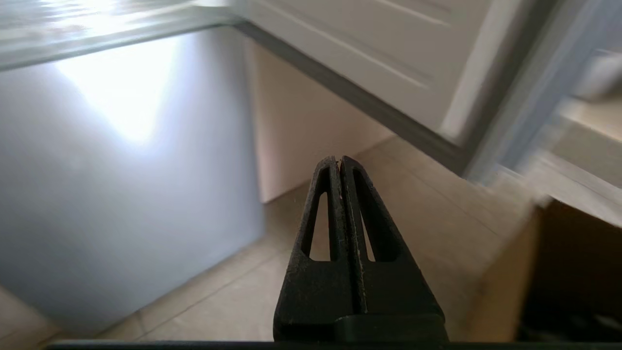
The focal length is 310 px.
Find the depth of the floor tiles at pixel (412,204).
A) 185 cm B) 79 cm C) 121 cm
Answer: C
I want to know how far pixel (26,63) is from the camera.
A) 97 cm B) 47 cm
Answer: B
Give me the range from the camera to pixel (108,142).
A) 30 cm B) 60 cm C) 122 cm D) 246 cm
Answer: B
I need to know if pixel (30,71) is closer than 100 cm to the camera.
A) No B) Yes
Answer: B
For this image, is pixel (442,217) less than 50 cm away from the camera?
A) Yes B) No
Answer: B
Find the distance between pixel (132,296) and the camera.
A) 45 cm B) 87 cm
Answer: B
Please tell me the depth of pixel (143,246) as seen from the camera.
A) 138 cm B) 79 cm
Answer: B
So how far away from us is pixel (60,104) in this picture?
A) 99 cm B) 52 cm
Answer: B
